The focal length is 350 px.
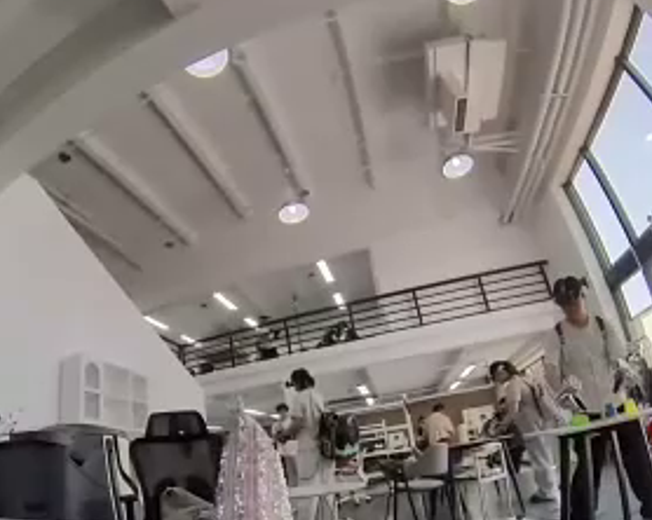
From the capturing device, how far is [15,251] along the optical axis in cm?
221.8

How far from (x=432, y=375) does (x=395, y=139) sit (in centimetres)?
422.3

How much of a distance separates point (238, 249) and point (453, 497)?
586.5cm

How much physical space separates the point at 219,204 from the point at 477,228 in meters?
4.89

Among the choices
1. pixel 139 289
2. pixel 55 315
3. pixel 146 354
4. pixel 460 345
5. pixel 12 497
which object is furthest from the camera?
pixel 139 289

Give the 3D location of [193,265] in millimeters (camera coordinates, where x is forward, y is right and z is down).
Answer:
(7041, -2688, 30)

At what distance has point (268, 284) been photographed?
7.22 metres

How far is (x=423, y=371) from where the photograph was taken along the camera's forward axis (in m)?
6.24

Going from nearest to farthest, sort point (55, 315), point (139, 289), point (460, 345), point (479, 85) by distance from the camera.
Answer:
point (55, 315) < point (479, 85) < point (460, 345) < point (139, 289)

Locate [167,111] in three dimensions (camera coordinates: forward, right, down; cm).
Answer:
(486.5, -213.5, -224.4)

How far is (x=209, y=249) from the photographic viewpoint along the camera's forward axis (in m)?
7.17

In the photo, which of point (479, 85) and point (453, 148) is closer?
point (479, 85)

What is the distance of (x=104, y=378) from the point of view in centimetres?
261.5

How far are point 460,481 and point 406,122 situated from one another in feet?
17.85

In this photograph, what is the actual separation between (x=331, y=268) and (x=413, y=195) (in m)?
2.15

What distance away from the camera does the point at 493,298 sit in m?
6.26

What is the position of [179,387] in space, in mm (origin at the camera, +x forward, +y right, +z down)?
(3890, -1806, 1517)

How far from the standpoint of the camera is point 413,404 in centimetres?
599.0

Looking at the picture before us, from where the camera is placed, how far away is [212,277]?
271.34 inches

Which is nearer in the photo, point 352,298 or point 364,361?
point 364,361

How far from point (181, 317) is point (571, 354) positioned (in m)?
6.61

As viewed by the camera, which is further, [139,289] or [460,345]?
[139,289]

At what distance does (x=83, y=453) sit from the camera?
1093 mm
